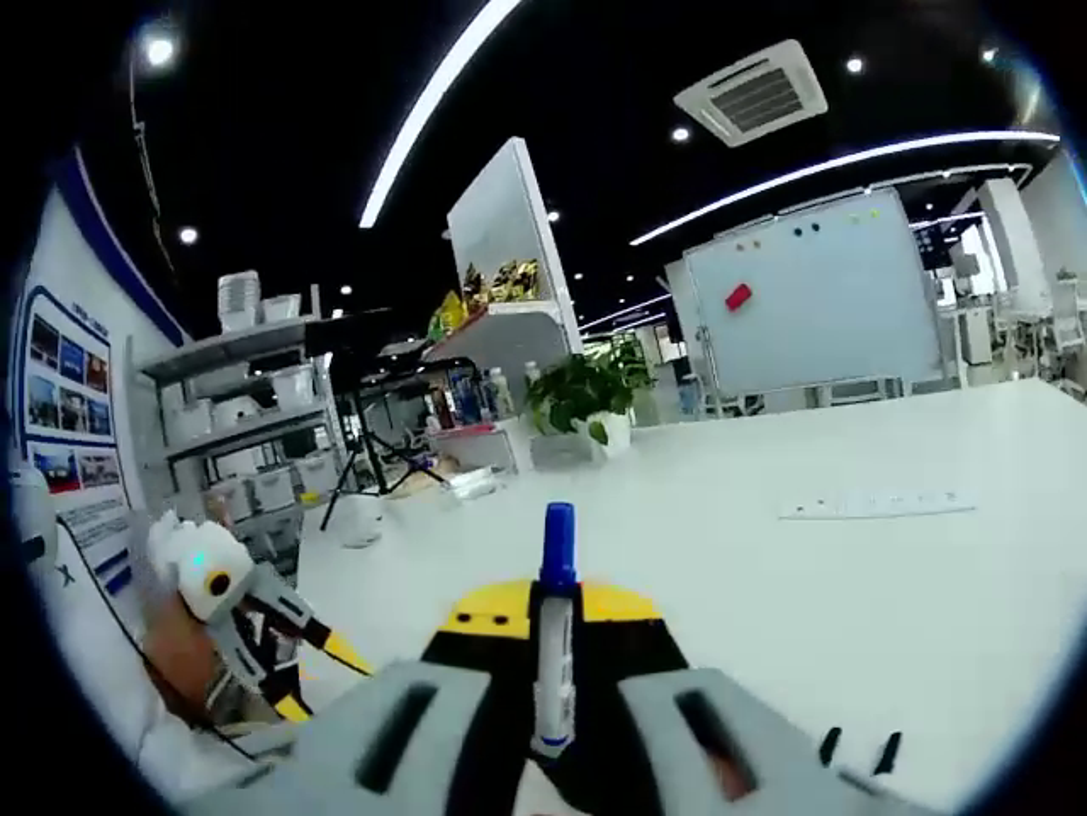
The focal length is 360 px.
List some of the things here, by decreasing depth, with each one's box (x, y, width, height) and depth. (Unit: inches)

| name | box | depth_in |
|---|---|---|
| white plastic bin | [296, 450, 42, 46] | 73.0 |
| white plastic bin | [262, 294, 40, 29] | 69.0 |
| white plastic bin | [272, 364, 44, 46] | 68.7 |
| white plastic bin | [251, 466, 45, 46] | 62.2 |
| green potted plant | [527, 338, 125, 119] | 35.0 |

